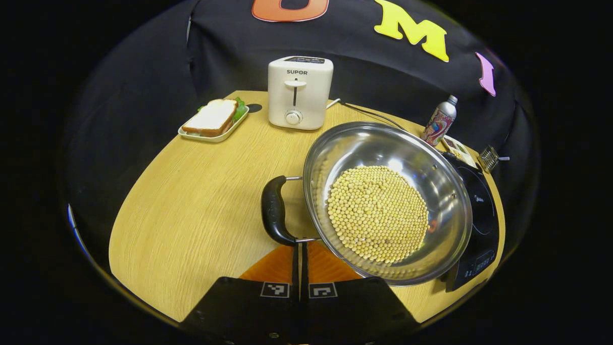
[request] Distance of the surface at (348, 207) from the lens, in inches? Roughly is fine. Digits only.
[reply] 8
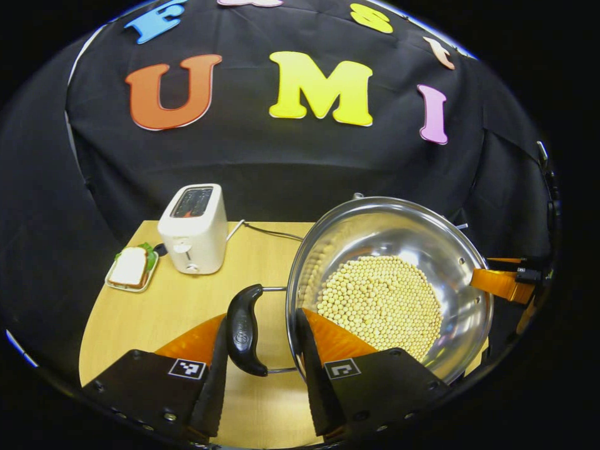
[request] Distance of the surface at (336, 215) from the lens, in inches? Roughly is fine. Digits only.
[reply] 8
